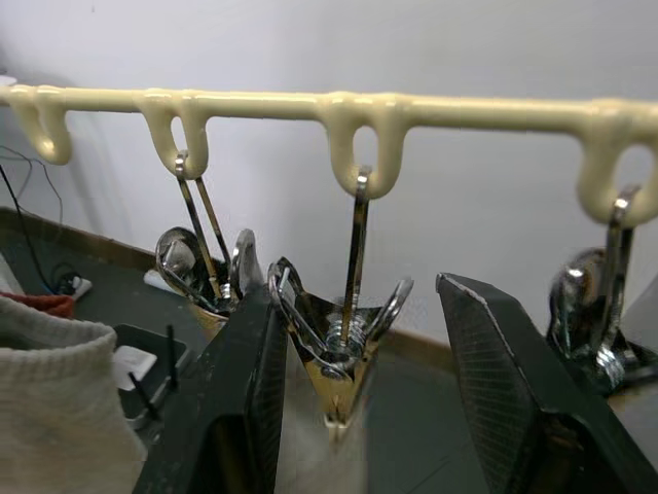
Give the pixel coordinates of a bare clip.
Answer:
(345, 359)

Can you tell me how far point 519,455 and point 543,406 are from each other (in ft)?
0.036

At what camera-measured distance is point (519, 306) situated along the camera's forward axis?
78 millimetres

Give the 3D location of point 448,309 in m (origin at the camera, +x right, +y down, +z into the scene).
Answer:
(0.030, 0.016, 0.101)

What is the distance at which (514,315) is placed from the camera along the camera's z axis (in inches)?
2.95

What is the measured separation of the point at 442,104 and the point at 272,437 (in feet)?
0.252

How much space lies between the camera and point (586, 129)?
0.280 ft

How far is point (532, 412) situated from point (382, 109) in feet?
0.243

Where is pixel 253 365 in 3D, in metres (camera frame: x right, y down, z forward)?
(-0.013, 0.021, 0.067)

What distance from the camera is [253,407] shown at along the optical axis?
0.203 feet

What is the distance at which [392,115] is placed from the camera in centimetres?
9.3

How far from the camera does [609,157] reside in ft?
0.288

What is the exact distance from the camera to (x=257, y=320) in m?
0.079

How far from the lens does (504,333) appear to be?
71 millimetres

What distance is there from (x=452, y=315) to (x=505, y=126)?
45mm
